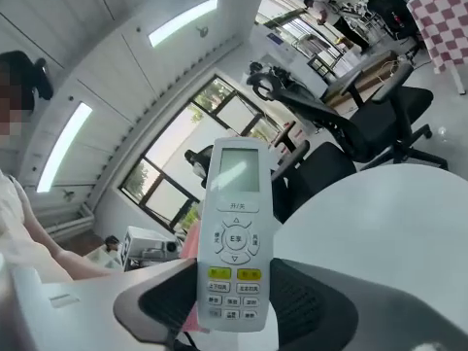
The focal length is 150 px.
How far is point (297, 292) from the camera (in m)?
0.061
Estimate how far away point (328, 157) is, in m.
0.822
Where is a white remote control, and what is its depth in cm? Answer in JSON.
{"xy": [235, 234], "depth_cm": 9.1}
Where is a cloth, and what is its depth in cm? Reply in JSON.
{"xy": [188, 248], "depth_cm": 15.5}
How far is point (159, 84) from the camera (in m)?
2.330
